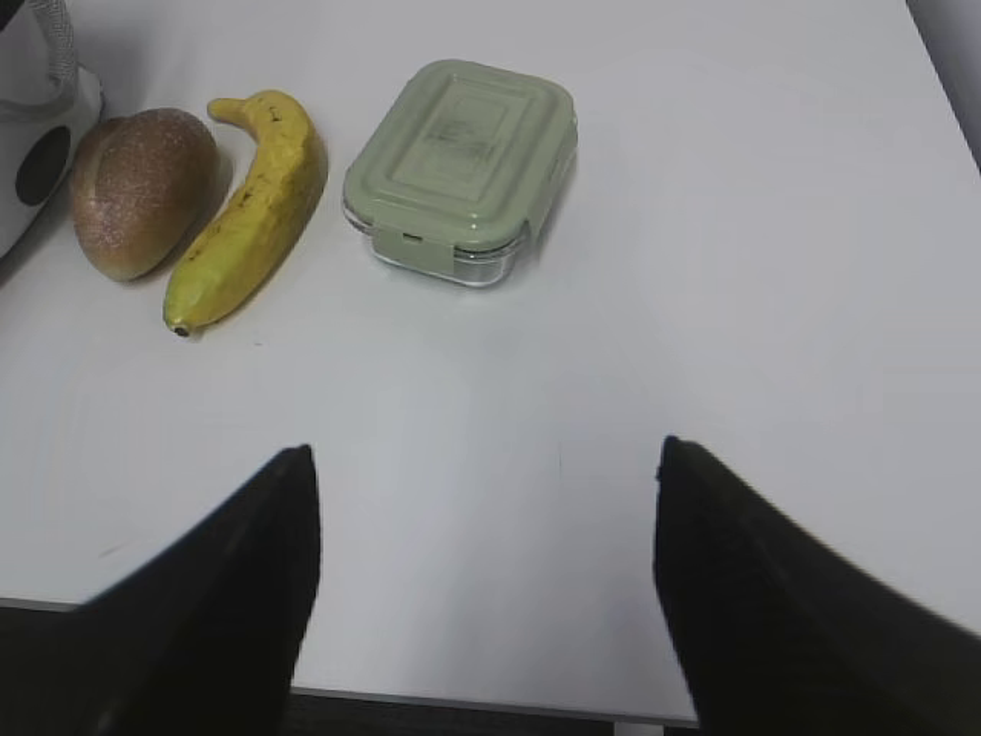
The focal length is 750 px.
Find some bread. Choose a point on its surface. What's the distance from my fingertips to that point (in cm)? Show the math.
Where the fingertips would meet: at (486, 498), depth: about 12.1 cm
Bread: at (144, 190), depth: about 40.1 cm
Forward = object depth - fingertip depth = 40.1 - 12.1 = 28.0 cm
Right of the fingertips: about -18.4 cm
Down from the fingertips: about -10.5 cm
Distance = sqrt(forward^2 + right^2 + down^2) = sqrt(28.0^2 + (-18.4)^2 + (-10.5)^2) = 35.1 cm
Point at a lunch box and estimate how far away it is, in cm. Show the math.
Pixel: (460, 169)
Edges: (377, 126), (553, 214)
Size in pixels = sqrt((553 - 377)^2 + (214 - 126)^2) = 197 px
Real size: about 11.1 cm
Depth = focal length * real size / size in pixels = 750 * 11.1 / 197 = 42.3 cm
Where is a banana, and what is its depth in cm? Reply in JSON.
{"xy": [253, 201], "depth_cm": 42.0}
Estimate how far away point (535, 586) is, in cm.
33.7
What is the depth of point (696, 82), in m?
0.54
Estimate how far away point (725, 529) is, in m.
0.09
